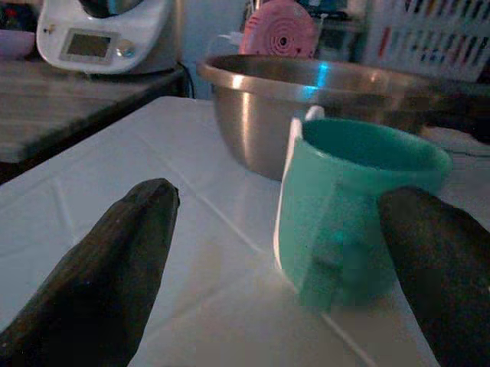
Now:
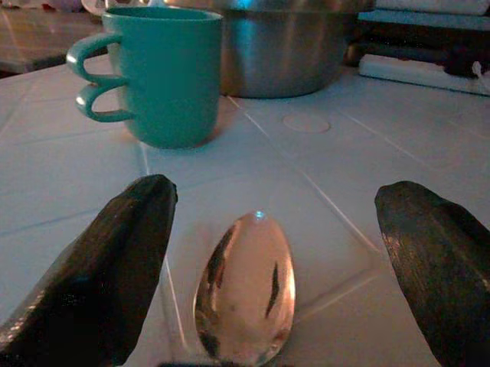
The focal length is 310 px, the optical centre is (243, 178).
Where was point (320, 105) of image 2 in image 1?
hidden
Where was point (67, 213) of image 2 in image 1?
out of view
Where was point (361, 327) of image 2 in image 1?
out of view
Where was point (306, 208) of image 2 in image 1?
out of view
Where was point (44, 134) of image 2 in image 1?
hidden
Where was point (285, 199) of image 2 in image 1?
out of view
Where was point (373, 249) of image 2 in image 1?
out of view
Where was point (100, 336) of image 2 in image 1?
on the gripper
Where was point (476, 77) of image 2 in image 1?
out of view
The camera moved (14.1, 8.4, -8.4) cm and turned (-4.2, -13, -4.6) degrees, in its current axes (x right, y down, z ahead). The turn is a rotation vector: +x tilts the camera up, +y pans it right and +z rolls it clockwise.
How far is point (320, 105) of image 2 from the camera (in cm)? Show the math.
Same point in image 1: hidden, so can't triangulate
Estimated depth ≈ 35.0 cm
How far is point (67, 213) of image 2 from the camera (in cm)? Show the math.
Same point in image 1: out of view, so can't triangulate
Estimated depth ≈ 17.0 cm
